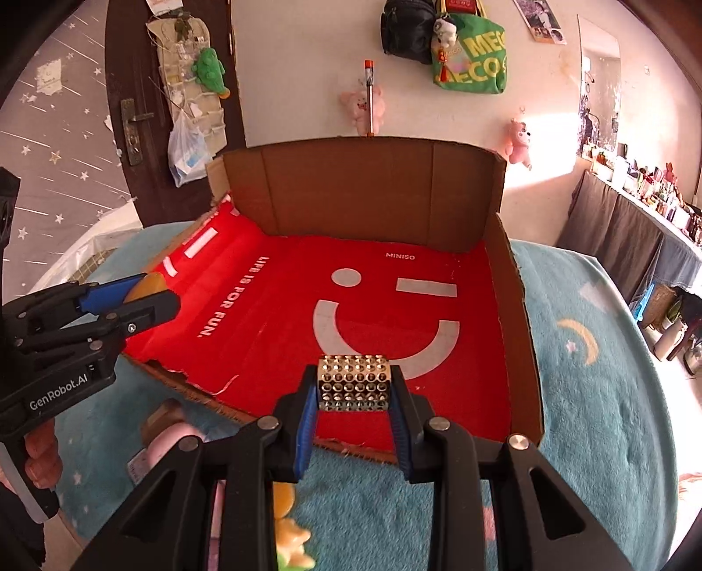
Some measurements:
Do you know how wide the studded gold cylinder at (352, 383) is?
My estimate is 2.9 cm.

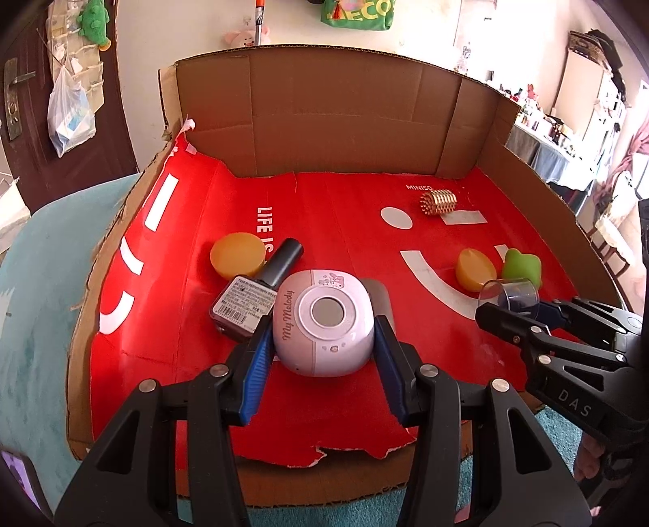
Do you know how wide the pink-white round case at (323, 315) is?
My estimate is 4.3 cm.

